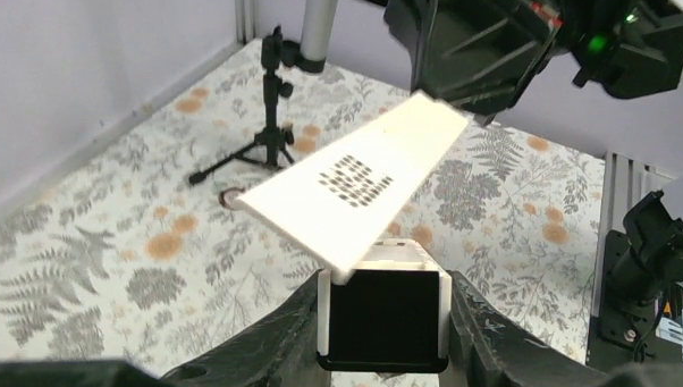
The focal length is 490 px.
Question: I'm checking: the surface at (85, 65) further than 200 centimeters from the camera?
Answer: No.

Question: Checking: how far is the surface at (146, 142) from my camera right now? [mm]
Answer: Somewhere near 756 millimeters.

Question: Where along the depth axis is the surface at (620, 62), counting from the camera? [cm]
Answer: Depth: 32.7 centimeters.

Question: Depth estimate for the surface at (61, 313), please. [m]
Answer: That's 0.546 meters.

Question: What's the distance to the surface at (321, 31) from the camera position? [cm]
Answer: About 54.9 centimeters.

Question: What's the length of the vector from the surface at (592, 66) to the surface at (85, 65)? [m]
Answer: Somewhere around 0.644 meters.

